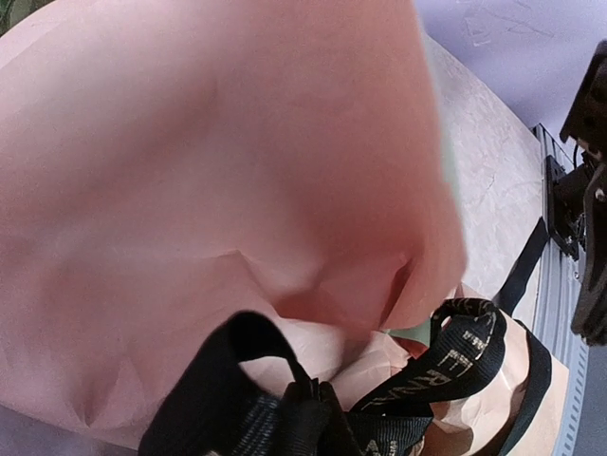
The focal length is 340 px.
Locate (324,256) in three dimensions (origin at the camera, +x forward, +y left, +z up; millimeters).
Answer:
(207, -13, -17)

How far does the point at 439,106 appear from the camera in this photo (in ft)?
1.167

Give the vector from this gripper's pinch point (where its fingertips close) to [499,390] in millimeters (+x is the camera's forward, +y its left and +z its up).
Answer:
(24, -85, -21)

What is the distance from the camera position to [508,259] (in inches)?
11.09

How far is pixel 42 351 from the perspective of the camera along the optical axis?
128mm

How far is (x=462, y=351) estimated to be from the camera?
8.6cm

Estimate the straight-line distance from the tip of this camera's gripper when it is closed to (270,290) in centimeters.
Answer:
9.4

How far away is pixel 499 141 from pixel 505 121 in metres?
0.082

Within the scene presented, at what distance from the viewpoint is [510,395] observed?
119 mm

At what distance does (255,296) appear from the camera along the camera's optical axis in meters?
0.175

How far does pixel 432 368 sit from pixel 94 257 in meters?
0.171

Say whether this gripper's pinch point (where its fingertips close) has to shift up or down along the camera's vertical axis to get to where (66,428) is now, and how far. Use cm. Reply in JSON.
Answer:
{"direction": "down", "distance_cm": 4.6}

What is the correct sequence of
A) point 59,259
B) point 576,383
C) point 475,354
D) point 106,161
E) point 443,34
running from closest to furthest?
point 475,354 < point 59,259 < point 106,161 < point 576,383 < point 443,34

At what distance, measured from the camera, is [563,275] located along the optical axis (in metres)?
0.321

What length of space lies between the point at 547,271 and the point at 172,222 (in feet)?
1.235

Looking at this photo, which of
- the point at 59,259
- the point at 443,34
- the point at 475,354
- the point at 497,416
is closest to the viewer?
the point at 475,354

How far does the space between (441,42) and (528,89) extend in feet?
0.622

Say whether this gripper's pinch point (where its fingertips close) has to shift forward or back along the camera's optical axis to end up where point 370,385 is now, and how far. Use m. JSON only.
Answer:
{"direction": "forward", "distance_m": 0.031}

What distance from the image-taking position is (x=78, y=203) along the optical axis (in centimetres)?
16.6

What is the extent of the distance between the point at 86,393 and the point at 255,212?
14.4 cm

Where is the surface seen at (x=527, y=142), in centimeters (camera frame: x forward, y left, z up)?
(44.5, -36.0, 13.9)

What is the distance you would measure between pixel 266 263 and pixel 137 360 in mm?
91

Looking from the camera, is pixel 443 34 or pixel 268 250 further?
pixel 443 34

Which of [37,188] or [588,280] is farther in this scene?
[37,188]

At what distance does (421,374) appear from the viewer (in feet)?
0.311

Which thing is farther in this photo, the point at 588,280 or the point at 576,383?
the point at 576,383

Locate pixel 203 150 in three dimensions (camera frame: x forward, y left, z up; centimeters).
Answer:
(21.1, 6.6, 5.1)
